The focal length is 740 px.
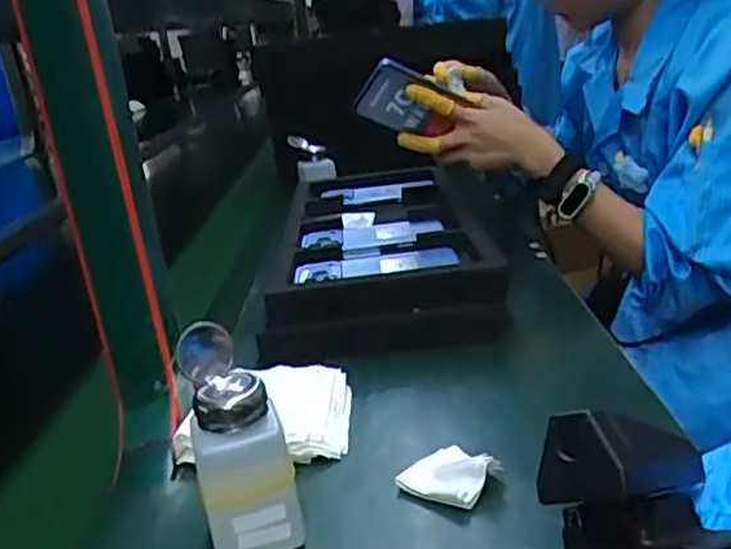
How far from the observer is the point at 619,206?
2.582 ft

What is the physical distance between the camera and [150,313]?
0.516m

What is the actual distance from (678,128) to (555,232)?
1.584 ft

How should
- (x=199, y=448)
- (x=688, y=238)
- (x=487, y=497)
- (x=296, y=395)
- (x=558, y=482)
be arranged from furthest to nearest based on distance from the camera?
(x=688, y=238) → (x=296, y=395) → (x=487, y=497) → (x=199, y=448) → (x=558, y=482)

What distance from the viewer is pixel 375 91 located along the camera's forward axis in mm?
805

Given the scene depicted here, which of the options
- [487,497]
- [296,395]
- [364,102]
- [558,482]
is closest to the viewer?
[558,482]

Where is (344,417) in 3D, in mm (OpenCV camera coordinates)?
(-16, 108, 564)

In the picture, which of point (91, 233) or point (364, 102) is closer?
point (91, 233)

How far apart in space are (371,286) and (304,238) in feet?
0.676

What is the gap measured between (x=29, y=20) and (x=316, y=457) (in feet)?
1.078

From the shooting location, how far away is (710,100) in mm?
698

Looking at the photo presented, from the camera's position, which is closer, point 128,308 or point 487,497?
point 487,497

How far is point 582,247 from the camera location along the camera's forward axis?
4.070 ft

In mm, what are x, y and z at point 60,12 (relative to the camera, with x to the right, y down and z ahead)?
(-180, -155, 443)

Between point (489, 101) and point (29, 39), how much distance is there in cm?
50.8

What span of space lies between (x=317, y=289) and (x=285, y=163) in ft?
2.315

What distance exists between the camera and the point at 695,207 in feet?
2.372

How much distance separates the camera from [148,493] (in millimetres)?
493

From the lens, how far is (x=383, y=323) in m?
0.664

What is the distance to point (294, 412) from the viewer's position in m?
0.562

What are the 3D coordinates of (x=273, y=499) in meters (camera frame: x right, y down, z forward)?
(-0.051, 0.125, 0.414)

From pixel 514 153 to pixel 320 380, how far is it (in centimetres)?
37.0

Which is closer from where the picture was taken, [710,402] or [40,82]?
[40,82]
